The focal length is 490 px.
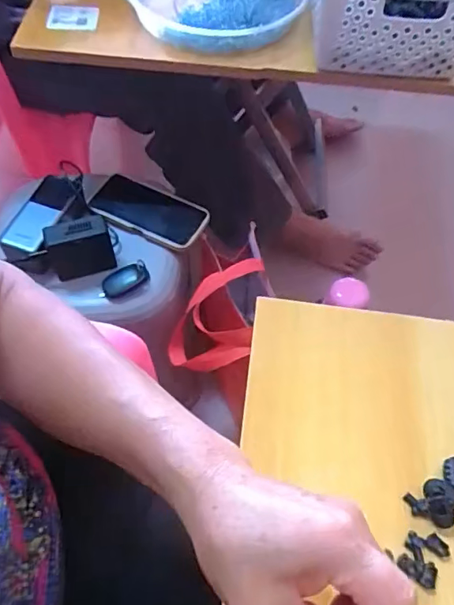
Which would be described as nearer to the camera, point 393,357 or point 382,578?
point 382,578

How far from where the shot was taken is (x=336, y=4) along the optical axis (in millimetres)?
499

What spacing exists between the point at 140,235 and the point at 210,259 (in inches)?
4.14

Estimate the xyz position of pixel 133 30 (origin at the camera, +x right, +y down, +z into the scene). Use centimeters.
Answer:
(-12.0, -35.2, 63.8)

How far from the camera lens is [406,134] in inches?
47.87

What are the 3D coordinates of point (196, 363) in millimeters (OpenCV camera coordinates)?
(-38, 77, 630)

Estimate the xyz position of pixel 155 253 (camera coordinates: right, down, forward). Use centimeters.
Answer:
(-9.7, -6.8, 68.0)

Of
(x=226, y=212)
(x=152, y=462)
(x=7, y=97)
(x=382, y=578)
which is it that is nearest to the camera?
(x=382, y=578)

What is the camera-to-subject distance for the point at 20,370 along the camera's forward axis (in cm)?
30.0

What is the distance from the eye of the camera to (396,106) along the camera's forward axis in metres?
1.27

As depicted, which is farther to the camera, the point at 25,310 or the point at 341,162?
the point at 341,162

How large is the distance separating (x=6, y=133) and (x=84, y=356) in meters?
0.68

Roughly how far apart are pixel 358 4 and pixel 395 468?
17.34 inches

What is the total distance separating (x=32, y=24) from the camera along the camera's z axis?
72.5 centimetres

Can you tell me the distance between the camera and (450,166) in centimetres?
120.7

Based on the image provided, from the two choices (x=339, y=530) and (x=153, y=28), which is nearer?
(x=339, y=530)

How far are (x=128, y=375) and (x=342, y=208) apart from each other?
1064mm

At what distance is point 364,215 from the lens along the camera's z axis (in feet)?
4.14

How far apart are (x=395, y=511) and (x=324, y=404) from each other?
85mm

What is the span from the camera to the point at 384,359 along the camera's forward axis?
0.38 metres

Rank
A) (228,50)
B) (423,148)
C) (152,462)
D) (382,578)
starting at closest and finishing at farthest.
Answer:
(382,578), (152,462), (228,50), (423,148)

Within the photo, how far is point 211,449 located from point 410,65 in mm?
502

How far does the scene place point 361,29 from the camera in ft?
1.68
